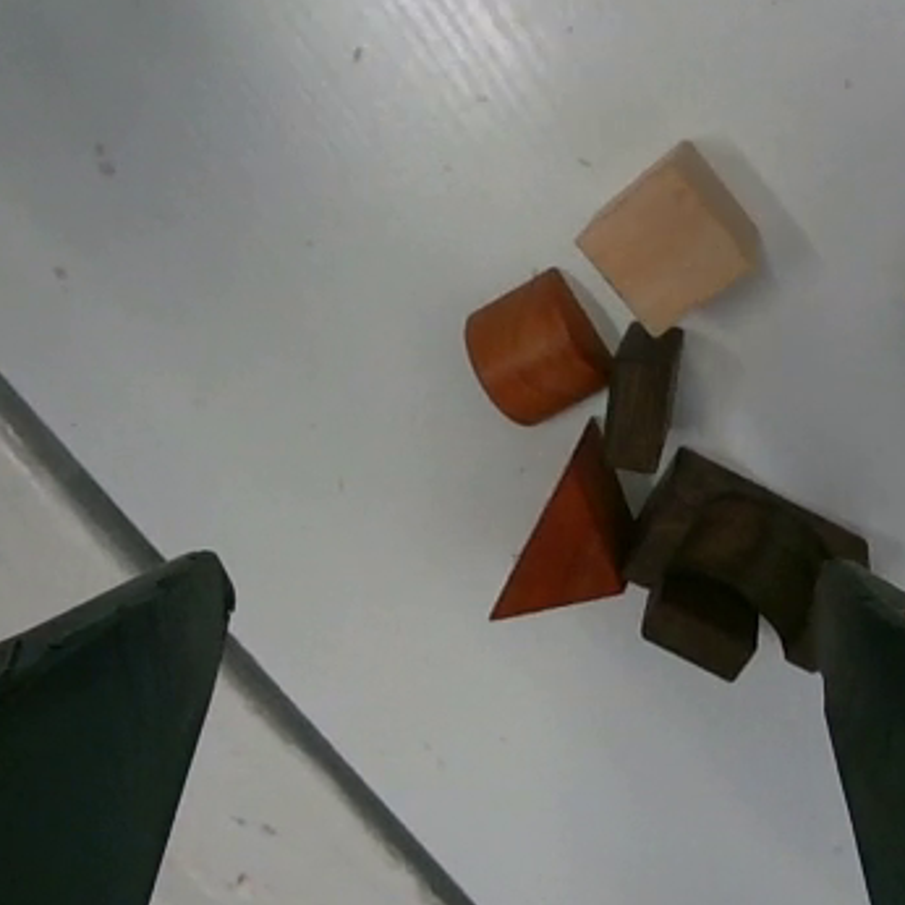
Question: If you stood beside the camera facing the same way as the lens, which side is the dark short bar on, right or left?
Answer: Right.

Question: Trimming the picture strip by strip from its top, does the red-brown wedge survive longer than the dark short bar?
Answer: Yes.

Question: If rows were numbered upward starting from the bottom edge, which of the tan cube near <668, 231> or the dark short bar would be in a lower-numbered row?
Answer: The dark short bar.

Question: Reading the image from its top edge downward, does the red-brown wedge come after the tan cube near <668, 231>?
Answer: Yes.

